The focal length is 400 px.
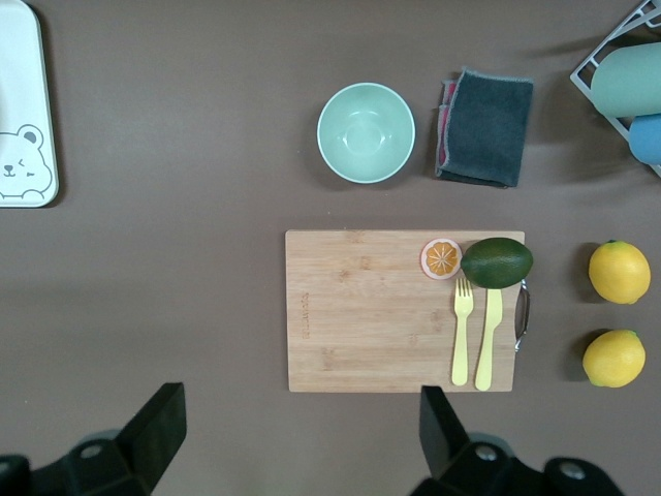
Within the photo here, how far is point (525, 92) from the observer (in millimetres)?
515

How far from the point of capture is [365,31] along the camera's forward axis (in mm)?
523

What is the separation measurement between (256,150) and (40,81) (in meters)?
0.302

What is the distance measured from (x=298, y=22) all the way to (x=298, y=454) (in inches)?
24.58

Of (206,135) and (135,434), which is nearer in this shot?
(135,434)

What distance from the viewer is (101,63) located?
53.3 centimetres

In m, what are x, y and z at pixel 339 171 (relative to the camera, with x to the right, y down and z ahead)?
(0.008, -0.100, 0.511)

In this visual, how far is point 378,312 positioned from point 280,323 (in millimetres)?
144

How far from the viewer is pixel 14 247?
1.880 feet

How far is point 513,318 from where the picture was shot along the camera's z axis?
1.851ft

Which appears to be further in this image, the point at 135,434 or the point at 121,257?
the point at 121,257

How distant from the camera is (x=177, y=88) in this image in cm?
53.7

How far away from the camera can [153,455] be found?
122mm

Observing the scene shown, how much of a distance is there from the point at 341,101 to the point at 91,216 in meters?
0.386

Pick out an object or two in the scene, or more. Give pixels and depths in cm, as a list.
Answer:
- cutting board (362, 310): 56.6 cm

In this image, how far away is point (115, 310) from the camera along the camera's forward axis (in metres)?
0.586

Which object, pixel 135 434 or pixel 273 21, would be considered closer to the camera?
pixel 135 434

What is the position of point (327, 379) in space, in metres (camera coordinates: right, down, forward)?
(-0.008, 0.190, 0.584)
